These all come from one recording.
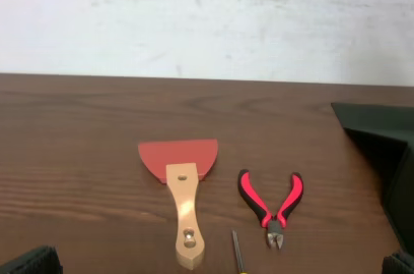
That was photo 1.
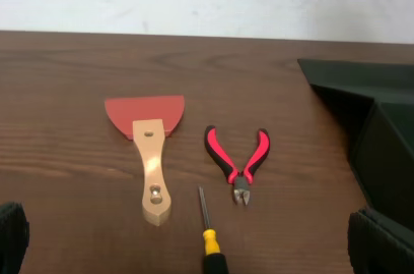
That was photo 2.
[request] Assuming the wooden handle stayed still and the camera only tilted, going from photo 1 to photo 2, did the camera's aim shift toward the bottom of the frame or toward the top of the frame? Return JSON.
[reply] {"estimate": "toward the bottom of the frame"}
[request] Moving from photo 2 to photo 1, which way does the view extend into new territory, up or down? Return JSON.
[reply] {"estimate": "up"}
